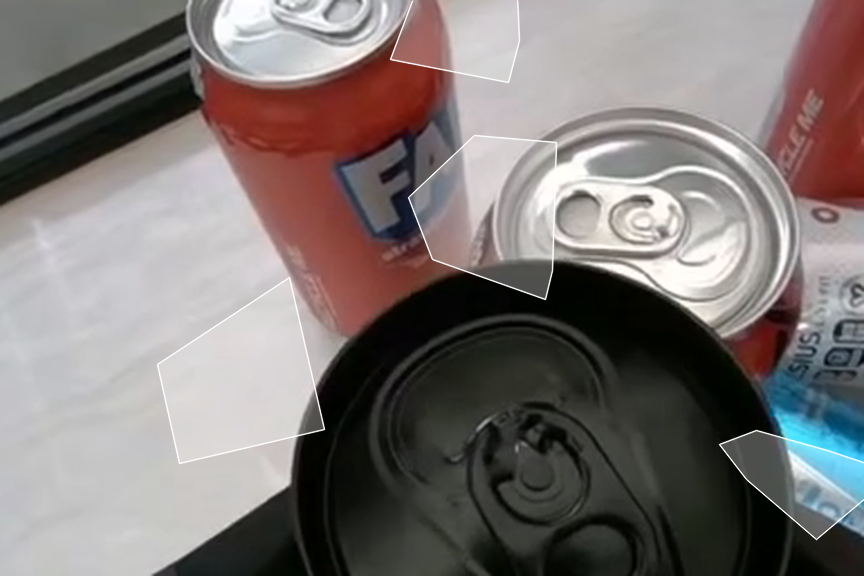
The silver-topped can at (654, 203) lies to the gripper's right.
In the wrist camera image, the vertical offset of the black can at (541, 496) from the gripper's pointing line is 14 mm up.
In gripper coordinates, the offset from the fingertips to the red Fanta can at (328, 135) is 35 mm to the left, 51 mm up and 83 mm forward.
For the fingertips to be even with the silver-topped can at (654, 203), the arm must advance 43 mm.
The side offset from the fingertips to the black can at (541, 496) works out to 2 mm to the right.
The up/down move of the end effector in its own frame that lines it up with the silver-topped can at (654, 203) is 40 mm up.
